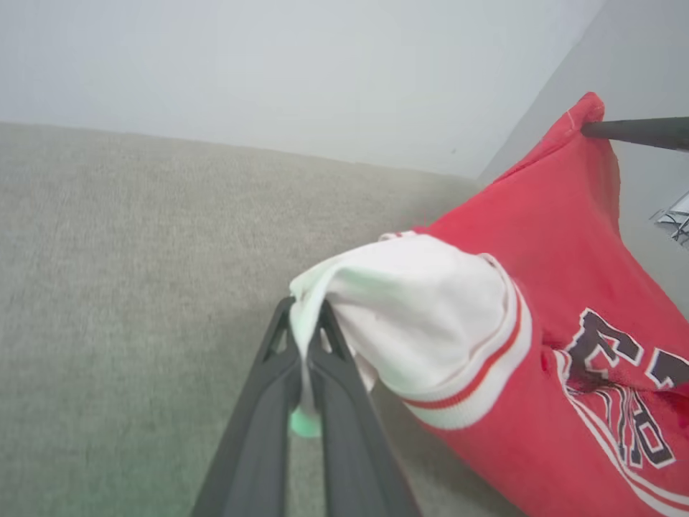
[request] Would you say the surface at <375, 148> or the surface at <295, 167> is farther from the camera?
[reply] The surface at <375, 148>
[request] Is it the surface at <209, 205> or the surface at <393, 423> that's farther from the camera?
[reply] The surface at <209, 205>
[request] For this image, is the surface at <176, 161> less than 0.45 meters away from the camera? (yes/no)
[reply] Yes
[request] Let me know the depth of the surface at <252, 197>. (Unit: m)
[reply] 0.261 meters
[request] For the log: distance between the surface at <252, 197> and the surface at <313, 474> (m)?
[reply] 0.186 meters
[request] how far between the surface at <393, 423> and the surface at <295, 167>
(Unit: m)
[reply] 0.221 meters
